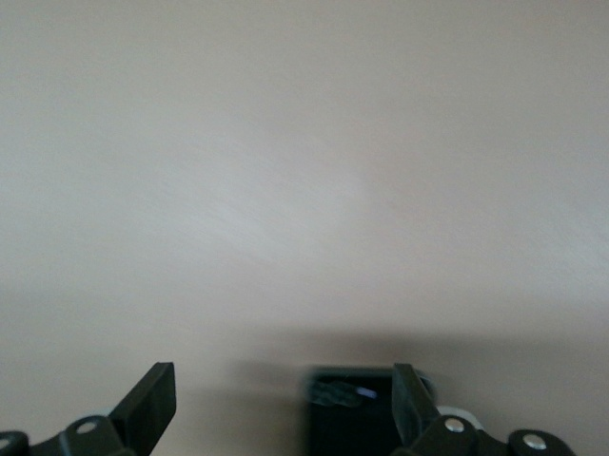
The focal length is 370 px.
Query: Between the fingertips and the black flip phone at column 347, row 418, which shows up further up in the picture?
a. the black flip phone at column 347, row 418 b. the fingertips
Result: b.
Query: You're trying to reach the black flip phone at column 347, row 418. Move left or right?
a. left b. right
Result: b.
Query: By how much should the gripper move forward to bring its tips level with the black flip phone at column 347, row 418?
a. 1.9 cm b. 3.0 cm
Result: b.
